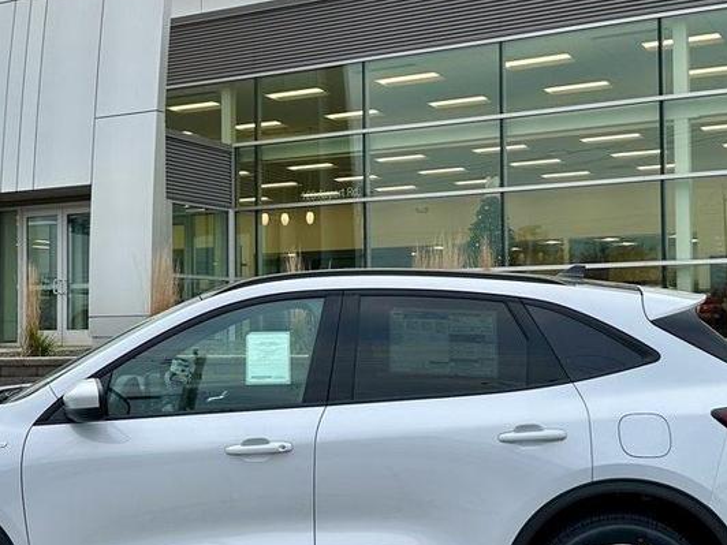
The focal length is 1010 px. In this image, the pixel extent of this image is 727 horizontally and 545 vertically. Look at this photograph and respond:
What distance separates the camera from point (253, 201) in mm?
20830

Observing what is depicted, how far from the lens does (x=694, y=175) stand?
17.7 meters

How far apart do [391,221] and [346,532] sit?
15939 mm

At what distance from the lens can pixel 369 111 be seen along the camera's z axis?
2002 centimetres

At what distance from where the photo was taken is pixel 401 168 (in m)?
19.8

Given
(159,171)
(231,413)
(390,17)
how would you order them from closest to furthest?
(231,413), (159,171), (390,17)

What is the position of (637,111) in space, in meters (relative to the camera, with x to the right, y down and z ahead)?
(4.73, -2.80, 18.25)

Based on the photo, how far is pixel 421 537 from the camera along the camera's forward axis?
3.94 m

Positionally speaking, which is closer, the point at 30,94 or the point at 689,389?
the point at 689,389

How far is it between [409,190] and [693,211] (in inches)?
202

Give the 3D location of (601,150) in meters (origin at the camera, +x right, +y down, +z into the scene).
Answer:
(4.17, -2.13, 18.38)

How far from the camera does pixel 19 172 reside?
17.3 metres

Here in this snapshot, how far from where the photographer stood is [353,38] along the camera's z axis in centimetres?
1994

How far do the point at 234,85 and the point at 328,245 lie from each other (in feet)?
13.1

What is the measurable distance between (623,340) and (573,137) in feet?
48.7

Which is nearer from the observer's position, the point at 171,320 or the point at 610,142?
the point at 171,320

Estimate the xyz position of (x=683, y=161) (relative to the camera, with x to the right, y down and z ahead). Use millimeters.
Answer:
(5407, -1869, 17857)

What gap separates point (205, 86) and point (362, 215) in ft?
14.8

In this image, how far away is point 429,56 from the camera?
19.6 meters

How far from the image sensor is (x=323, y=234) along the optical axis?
20.3 m

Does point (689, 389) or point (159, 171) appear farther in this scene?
point (159, 171)

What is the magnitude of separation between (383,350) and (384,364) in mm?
61

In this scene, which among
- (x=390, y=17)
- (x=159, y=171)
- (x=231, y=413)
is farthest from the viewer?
(x=390, y=17)
